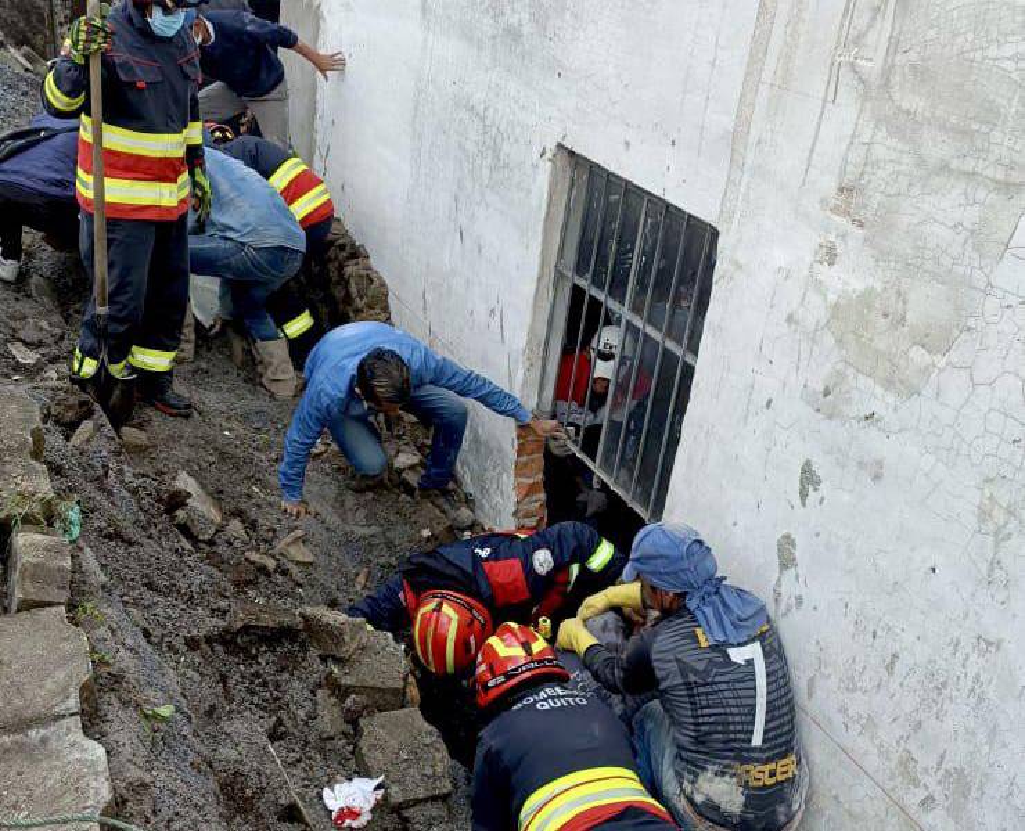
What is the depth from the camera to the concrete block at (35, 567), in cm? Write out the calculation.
Edges: (29, 530), (29, 610)
Physical size across the line of sight ~ 23.6 cm
Size in the image = 610 - 530 = 80 px
Focal length ~ 1030 px
Depth = focal length * physical size / size in the image = 1030 * 23.6 / 80 = 303.9 cm
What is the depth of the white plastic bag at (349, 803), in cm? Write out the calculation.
Edges: (321, 793), (383, 793)
Physical size across the line of sight ~ 20.7 cm
Size in the image = 383 - 321 = 62 px
Depth = focal length * physical size / size in the image = 1030 * 20.7 / 62 = 343.9 cm
